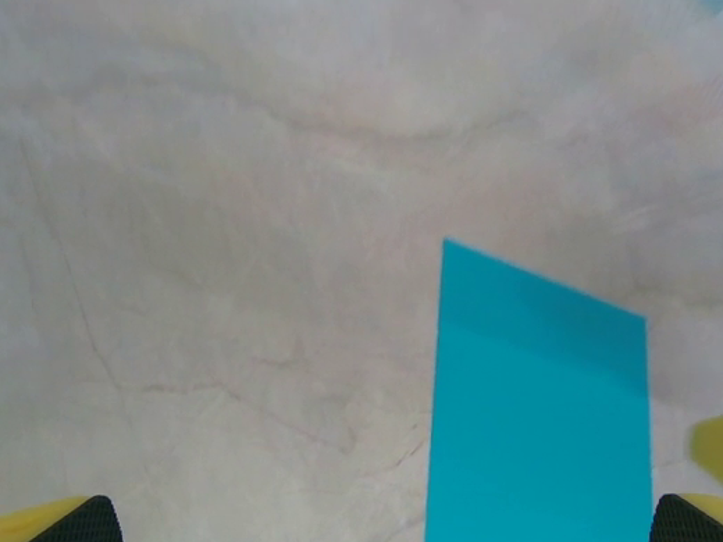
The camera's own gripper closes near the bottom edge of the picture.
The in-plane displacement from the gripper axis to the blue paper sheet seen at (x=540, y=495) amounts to 0.086m to the right and 0.140m down.
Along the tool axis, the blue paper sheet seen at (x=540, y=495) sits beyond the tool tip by 0.150m.
